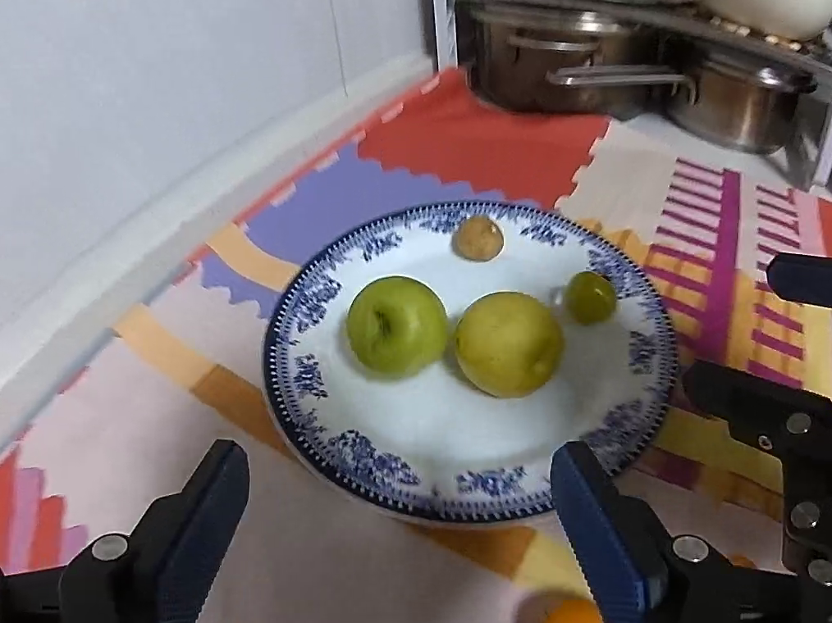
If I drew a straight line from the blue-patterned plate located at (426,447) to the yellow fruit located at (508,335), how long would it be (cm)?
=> 6.2 centimetres
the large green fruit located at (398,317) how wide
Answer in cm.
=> 4.6 centimetres
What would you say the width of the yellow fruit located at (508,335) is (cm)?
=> 4.8 centimetres
